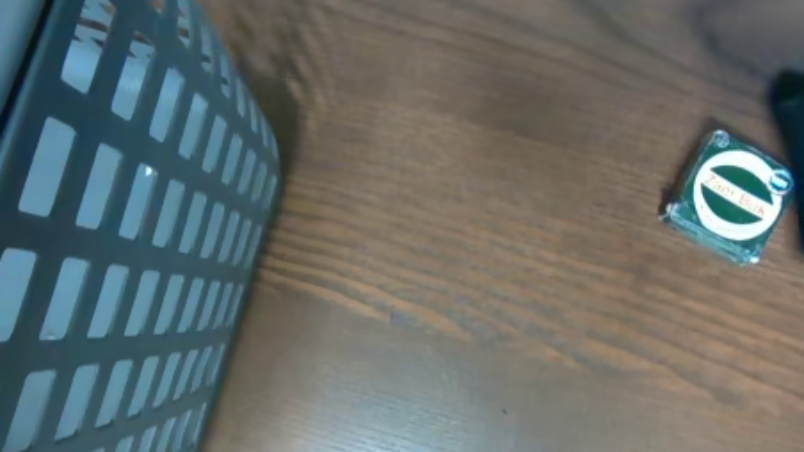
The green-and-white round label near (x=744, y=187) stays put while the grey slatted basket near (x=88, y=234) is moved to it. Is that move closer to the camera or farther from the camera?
Farther
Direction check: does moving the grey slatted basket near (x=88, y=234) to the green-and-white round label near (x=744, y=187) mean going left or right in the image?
Right
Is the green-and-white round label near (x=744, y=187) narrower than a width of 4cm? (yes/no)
No
